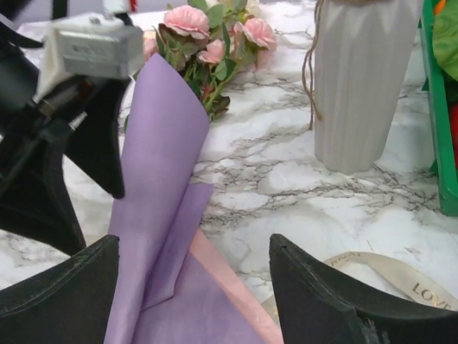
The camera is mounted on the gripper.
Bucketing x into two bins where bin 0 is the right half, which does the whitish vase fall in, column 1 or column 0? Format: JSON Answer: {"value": "column 0"}
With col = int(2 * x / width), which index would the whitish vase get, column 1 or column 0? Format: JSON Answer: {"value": "column 1"}
